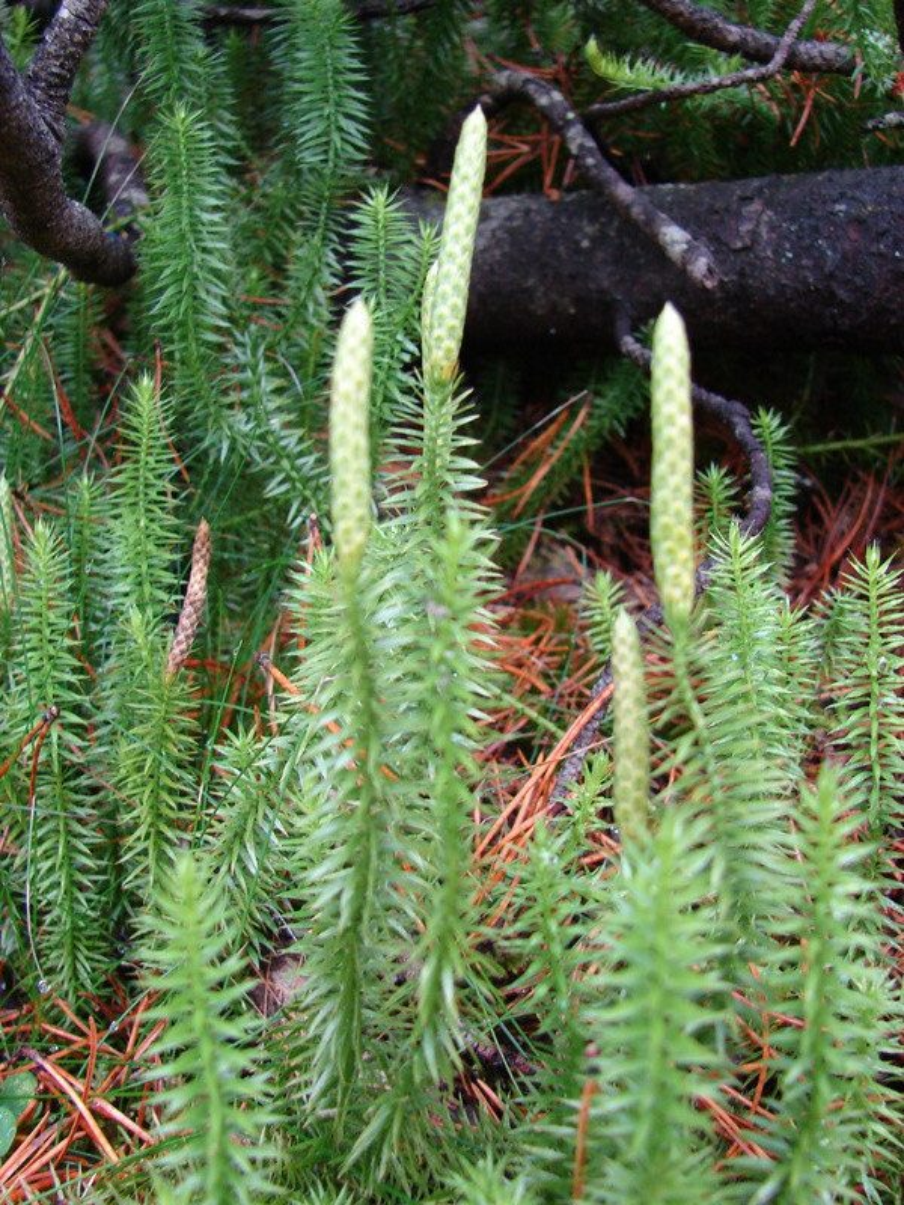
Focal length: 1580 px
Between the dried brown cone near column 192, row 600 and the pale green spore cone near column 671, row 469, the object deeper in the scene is the dried brown cone.
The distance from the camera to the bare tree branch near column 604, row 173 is 0.253 m.
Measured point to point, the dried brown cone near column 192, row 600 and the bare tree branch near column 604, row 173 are 0.103 m apart.
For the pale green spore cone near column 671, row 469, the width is 0.004 m.
